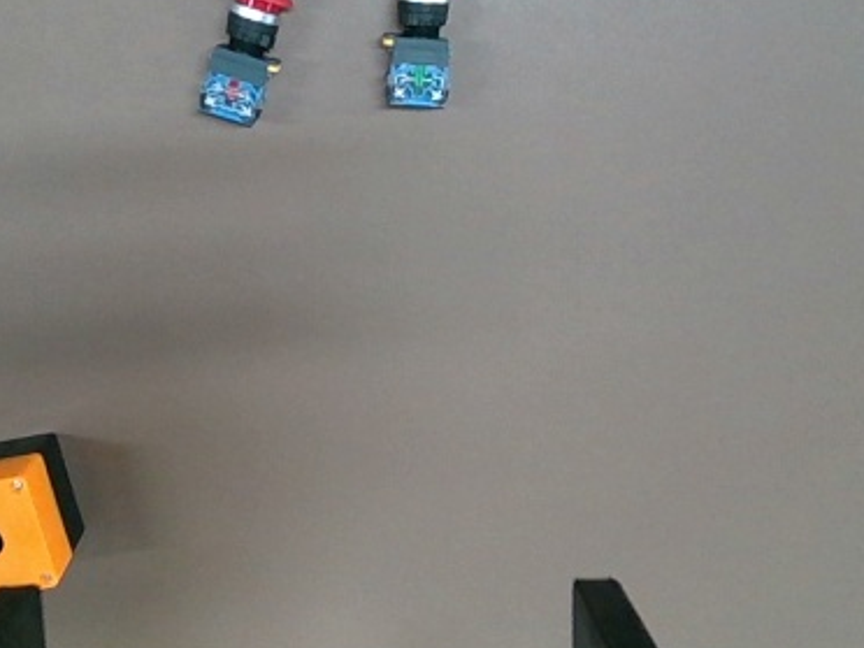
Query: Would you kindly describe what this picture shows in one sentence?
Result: Two push-button-style electrical components with blue ends lie at the top of a plain grey-brown surface, with part of an orange and black box at the left and black gripper fingers at the bottom edge.
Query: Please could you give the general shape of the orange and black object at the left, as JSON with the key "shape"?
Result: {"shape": "box"}
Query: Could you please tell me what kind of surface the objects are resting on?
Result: A plain, flat grey-brown surface
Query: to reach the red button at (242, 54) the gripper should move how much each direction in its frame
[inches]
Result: Left: 2.2in; up: 5.6in; forward: 14.4in.
